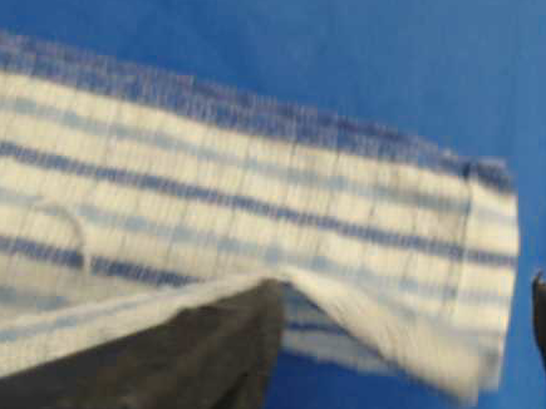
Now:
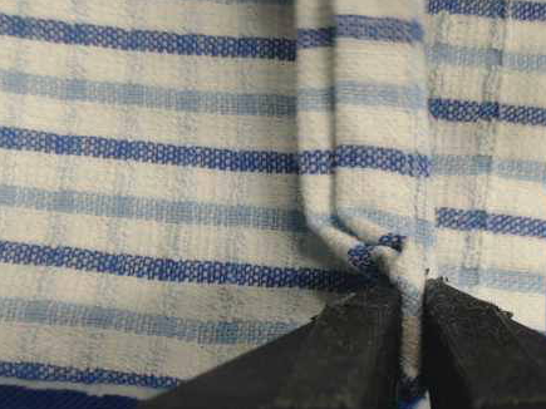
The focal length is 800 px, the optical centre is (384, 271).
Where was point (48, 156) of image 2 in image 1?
out of view
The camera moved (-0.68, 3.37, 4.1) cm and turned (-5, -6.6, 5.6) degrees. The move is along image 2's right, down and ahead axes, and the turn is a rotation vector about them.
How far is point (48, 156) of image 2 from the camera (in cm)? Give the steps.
In image 1: out of view, so can't triangulate
Depth ≈ 18.3 cm
